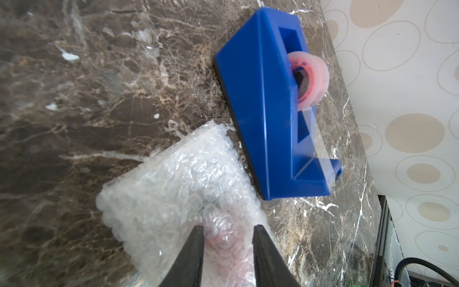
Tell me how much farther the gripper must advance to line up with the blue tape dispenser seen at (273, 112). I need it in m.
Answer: Around 0.069 metres
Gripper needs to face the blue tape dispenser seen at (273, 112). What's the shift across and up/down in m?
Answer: Right by 0.038 metres / up by 0.049 metres
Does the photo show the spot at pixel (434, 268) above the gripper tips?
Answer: No
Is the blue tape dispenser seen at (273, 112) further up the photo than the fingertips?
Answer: Yes
